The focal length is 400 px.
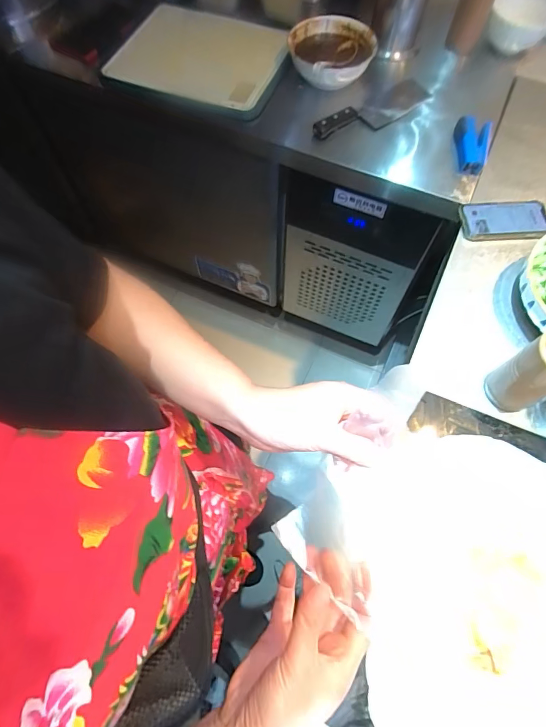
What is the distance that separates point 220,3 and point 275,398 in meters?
1.074

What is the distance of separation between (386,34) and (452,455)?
1000 mm

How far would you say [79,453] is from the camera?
18.9 centimetres

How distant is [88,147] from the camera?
1052 mm

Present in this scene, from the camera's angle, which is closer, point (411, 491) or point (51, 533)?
point (51, 533)

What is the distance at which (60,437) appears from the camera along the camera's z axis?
182 mm

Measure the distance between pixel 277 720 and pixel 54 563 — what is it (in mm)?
185

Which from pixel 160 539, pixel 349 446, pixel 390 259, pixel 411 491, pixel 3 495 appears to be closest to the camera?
pixel 3 495

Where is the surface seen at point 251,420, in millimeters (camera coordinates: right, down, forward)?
(-18, 46, 326)

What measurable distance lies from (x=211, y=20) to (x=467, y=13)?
0.586 metres

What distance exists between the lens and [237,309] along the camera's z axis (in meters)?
1.545

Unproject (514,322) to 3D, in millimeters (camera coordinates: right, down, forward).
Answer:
(389, -67, 649)

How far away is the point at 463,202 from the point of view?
0.741 metres

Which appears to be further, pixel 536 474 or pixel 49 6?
pixel 49 6

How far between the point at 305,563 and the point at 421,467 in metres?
0.265

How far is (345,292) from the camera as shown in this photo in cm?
113.6

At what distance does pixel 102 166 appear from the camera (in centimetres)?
109.4

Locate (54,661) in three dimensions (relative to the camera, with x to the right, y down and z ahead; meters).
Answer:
(-0.096, 0.131, 0.177)

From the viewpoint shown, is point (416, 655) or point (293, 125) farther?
point (293, 125)

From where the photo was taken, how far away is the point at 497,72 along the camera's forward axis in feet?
3.035

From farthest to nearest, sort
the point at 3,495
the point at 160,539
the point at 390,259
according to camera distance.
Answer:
1. the point at 390,259
2. the point at 160,539
3. the point at 3,495

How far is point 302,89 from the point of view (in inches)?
34.09

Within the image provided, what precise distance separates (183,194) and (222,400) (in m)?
0.923
